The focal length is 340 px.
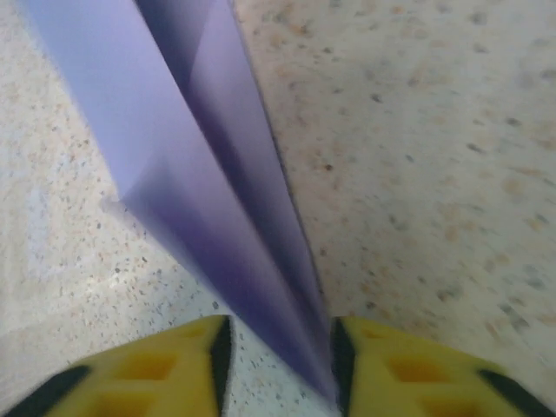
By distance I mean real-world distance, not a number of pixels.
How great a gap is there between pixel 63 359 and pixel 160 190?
0.211 m

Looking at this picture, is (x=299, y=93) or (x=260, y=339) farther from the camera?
(x=260, y=339)

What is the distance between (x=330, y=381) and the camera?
0.351 ft

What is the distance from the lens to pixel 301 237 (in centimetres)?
10.6

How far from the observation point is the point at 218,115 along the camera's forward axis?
114 mm

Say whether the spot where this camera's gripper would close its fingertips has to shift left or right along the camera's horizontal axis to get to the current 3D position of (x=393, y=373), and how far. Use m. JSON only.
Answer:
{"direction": "right", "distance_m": 0.021}

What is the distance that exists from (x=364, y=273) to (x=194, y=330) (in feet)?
0.158

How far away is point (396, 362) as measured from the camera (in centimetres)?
6.9

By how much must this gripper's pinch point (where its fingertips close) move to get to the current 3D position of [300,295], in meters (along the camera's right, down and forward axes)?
(0.006, -0.007, 0.013)

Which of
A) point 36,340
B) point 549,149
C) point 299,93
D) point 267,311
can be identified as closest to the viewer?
point 549,149

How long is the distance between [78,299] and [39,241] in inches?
2.33

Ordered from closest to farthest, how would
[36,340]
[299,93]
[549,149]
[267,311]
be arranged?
[549,149] → [299,93] → [267,311] → [36,340]

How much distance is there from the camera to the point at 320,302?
106 millimetres

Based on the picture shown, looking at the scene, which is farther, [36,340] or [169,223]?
[36,340]

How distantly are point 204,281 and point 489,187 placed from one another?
0.348ft

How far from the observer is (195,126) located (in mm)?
121

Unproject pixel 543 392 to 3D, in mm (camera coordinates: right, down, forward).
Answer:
(59, 41, 75)

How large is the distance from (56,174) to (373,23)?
20.0cm

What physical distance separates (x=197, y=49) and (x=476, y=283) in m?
0.109

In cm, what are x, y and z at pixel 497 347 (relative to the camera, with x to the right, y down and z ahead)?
(5.2, 3.3, 7.9)

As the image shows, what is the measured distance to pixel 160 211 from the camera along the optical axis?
14.6 cm

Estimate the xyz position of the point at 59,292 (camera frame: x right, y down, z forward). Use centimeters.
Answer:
(-15.6, 6.0, 24.0)

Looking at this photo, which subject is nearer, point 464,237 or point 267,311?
point 464,237

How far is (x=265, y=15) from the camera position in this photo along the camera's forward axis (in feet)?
0.320

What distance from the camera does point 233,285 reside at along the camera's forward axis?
12.6cm

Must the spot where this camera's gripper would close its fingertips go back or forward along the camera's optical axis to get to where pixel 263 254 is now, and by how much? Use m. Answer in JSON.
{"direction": "forward", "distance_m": 0.019}

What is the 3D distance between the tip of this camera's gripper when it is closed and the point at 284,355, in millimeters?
30
